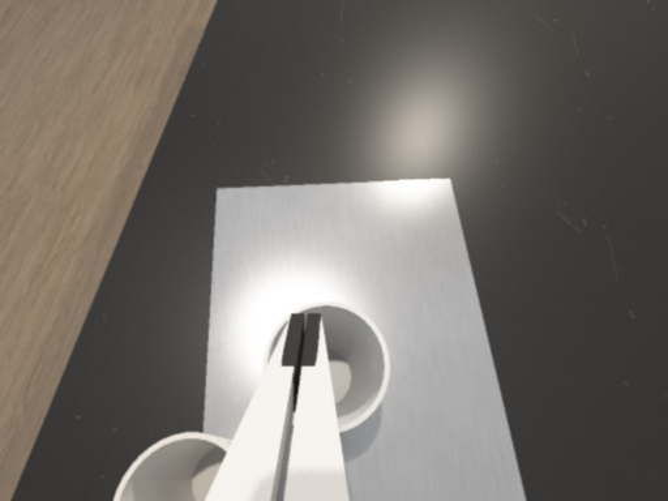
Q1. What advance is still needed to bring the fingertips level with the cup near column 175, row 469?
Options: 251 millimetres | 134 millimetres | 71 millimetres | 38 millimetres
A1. 71 millimetres

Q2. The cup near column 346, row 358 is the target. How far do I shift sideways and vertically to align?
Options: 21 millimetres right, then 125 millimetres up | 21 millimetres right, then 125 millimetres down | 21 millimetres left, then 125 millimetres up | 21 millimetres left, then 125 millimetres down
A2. 21 millimetres right, then 125 millimetres down

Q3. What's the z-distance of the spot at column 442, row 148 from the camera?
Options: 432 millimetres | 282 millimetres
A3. 432 millimetres

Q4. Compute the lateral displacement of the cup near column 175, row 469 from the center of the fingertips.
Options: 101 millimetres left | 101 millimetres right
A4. 101 millimetres left

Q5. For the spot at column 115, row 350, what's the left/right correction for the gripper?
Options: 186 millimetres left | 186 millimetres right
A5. 186 millimetres left

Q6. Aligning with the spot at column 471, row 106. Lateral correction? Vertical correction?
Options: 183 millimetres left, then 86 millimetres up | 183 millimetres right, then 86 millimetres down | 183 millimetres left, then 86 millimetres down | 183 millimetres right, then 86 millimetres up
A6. 183 millimetres right, then 86 millimetres up

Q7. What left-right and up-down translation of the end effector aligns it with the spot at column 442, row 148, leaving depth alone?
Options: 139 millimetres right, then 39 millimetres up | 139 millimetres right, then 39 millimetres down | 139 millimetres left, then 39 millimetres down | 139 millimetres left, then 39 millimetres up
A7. 139 millimetres right, then 39 millimetres up

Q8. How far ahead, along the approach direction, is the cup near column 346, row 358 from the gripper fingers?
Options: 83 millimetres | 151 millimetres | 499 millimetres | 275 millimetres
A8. 151 millimetres

